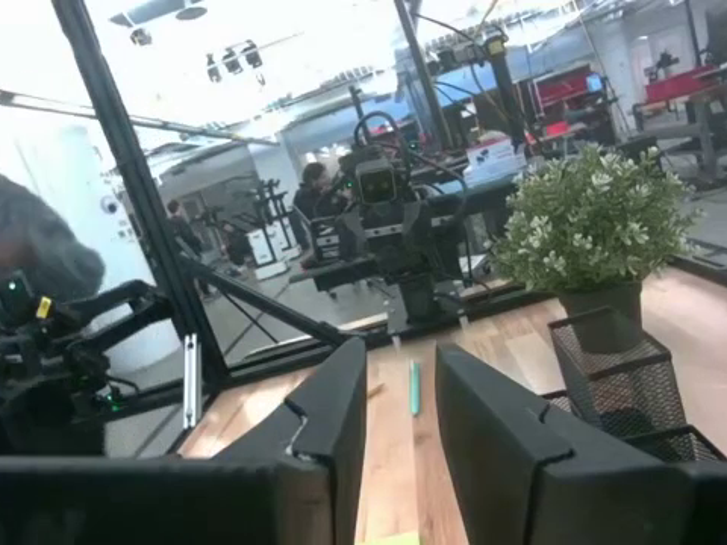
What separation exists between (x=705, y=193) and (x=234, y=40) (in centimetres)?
403.5

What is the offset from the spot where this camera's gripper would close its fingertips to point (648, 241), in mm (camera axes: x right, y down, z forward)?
(251, -47, 339)

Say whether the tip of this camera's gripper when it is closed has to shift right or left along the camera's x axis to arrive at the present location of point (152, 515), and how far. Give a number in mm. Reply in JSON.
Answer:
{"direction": "left", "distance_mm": 24}

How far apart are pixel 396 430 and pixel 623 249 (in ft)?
0.948

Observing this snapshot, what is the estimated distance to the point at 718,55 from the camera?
12.652 ft

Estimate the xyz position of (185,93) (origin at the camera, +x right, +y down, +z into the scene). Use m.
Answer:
(-1.411, -1.422, 3.855)

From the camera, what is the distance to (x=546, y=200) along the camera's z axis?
51.4 cm

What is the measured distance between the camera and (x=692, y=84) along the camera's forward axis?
3.928 meters

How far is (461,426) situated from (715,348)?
0.522 meters

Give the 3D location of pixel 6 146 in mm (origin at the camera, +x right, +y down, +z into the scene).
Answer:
(-2777, -985, 3738)

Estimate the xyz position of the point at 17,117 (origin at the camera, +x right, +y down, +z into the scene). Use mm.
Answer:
(-2742, -1230, 3805)

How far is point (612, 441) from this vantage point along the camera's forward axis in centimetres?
6.4

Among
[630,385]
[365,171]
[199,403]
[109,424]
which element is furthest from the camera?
[109,424]

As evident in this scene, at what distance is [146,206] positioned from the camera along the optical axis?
0.754 m

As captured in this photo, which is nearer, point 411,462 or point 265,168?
point 411,462

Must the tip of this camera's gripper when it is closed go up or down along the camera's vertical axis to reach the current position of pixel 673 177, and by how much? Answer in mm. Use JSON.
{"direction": "up", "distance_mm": 109}

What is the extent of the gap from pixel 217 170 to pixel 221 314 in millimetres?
3375

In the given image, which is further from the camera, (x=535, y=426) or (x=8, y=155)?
(x=8, y=155)

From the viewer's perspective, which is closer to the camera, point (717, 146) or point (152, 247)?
point (152, 247)

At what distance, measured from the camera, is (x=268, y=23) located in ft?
12.487

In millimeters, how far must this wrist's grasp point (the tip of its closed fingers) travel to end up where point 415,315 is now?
680

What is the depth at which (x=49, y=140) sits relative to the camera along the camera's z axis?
3.994 meters

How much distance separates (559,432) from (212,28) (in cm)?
435.4

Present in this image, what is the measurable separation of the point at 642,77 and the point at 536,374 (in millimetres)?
4304

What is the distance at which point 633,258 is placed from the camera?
45.5cm

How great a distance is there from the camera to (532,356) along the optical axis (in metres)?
0.593

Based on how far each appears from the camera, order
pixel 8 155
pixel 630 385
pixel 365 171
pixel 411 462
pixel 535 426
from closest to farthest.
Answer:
pixel 535 426, pixel 630 385, pixel 411 462, pixel 365 171, pixel 8 155
